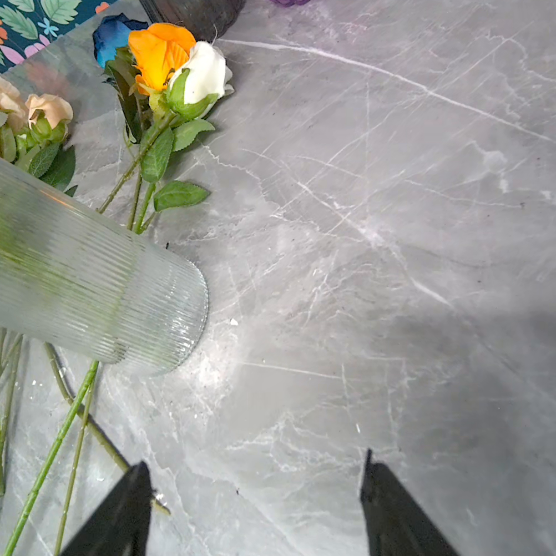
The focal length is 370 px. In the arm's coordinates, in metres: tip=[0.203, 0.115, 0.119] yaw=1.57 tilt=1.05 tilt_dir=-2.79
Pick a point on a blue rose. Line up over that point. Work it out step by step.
Blue rose: at (112, 32)
Where the gripper would land: (369, 478)
Offset right in the image ≈ -0.183 m
Offset up in the image ≈ 0.378 m
Image right, in the arm's axes = (cos(yaw), sin(yaw)) = (cos(1.57), sin(1.57)) = (0.001, 1.000)
Image up, in the arm's axes = (-sin(yaw), cos(yaw)) = (-1.000, 0.001)
Move = offset right · image right + offset up · image up = -0.183 · (0.001, 1.000) + 0.378 · (-1.000, 0.001) = (-0.378, -0.183) m
New position = tip + move = (0.203, 0.115) + (-0.378, -0.183) = (-0.175, -0.068) m
Length of the move = √((-0.378)² + (-0.183)²) = 0.420 m
Already lined up (within 0.02 m)? 0.420 ≥ 0.02, so no
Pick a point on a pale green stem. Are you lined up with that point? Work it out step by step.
Pale green stem: at (71, 413)
Where the gripper would land: (369, 478)
Offset right in the image ≈ -0.215 m
Offset up in the image ≈ 0.042 m
Image right, in the arm's axes = (cos(yaw), sin(yaw)) = (cos(1.57), sin(1.57)) = (0.001, 1.000)
Image up, in the arm's axes = (-sin(yaw), cos(yaw)) = (-1.000, 0.001)
Move = offset right · image right + offset up · image up = -0.215 · (0.001, 1.000) + 0.042 · (-1.000, 0.001) = (-0.042, -0.215) m
New position = tip + move = (0.203, 0.115) + (-0.042, -0.215) = (0.161, -0.100) m
Length of the move = √((-0.042)² + (-0.215)²) = 0.219 m
Lined up (within 0.02 m)? 0.219 ≥ 0.02, so no
